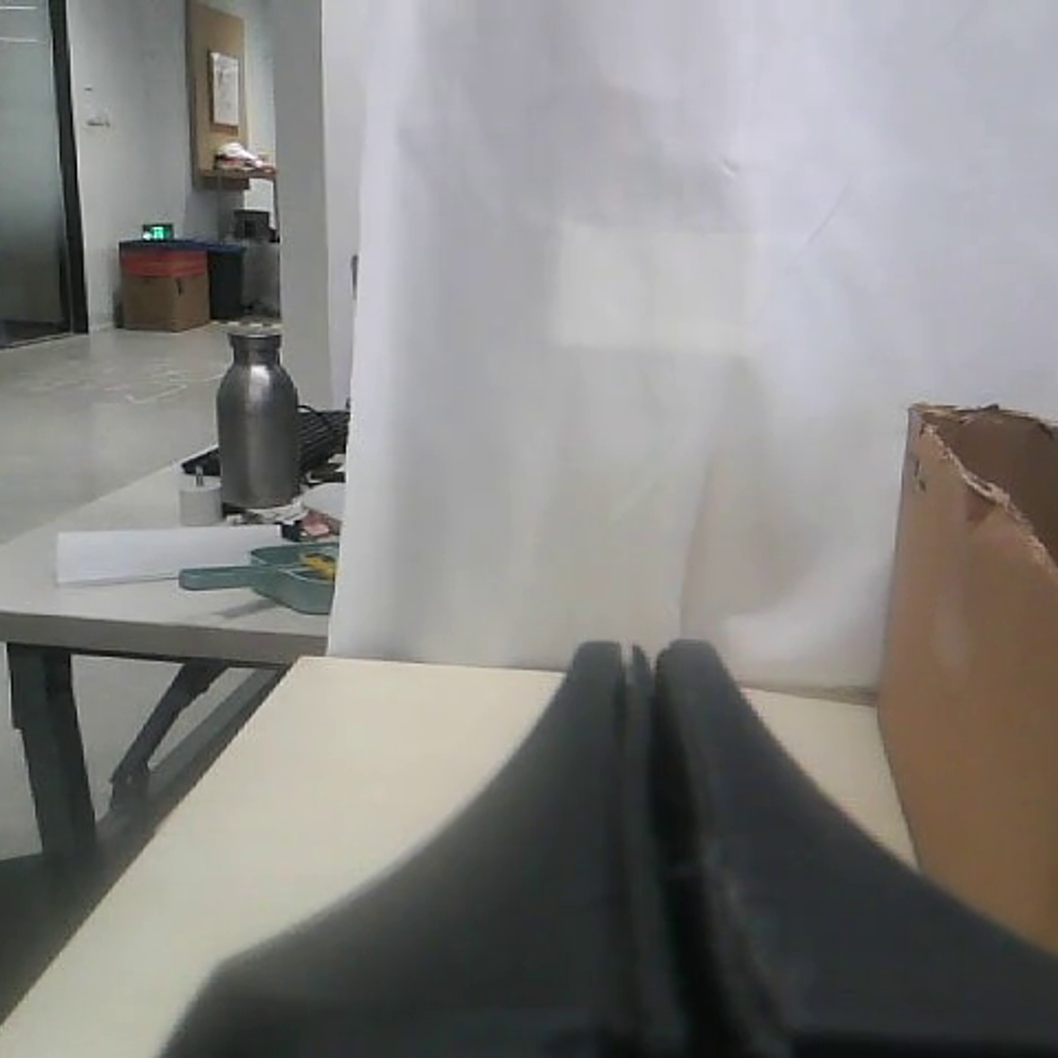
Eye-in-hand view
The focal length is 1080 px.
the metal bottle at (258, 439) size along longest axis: 17.7 centimetres
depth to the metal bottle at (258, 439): 105.6 centimetres
